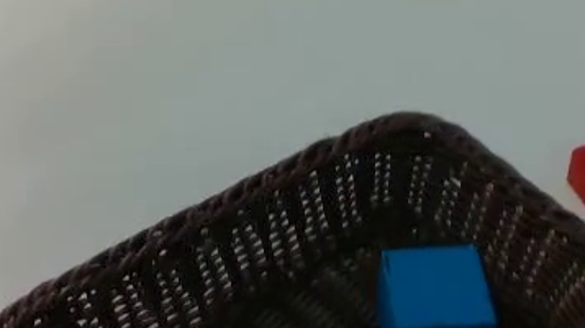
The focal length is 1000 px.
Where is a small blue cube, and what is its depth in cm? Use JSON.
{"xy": [436, 302], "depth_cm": 48.5}
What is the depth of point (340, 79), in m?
0.717
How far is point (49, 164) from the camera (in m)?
0.648
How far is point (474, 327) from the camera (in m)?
0.480
